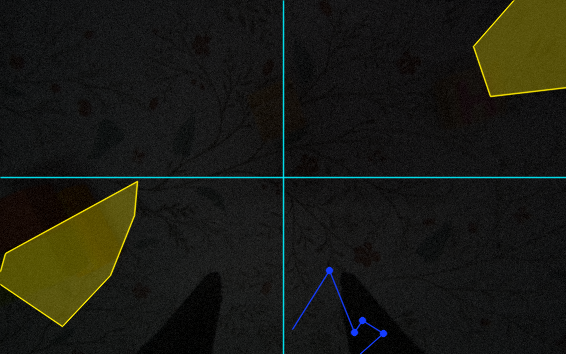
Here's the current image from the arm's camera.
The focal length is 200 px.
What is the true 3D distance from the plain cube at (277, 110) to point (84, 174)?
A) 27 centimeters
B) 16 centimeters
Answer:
B
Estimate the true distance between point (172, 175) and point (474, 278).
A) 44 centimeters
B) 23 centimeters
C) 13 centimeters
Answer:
B
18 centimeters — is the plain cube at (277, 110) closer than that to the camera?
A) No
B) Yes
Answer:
B
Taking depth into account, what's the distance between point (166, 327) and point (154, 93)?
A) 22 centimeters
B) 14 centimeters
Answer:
B
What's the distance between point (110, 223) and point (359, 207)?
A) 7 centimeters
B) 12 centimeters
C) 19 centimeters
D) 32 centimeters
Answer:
C
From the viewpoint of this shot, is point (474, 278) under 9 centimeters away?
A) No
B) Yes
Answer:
A
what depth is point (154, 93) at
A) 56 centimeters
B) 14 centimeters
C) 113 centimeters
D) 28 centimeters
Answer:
B
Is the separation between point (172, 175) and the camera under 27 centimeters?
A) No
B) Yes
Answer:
B
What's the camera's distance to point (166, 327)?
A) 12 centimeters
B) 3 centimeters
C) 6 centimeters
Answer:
C
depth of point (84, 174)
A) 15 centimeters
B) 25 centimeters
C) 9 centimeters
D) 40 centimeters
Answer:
A
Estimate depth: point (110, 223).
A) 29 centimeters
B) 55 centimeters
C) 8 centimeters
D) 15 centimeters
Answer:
D
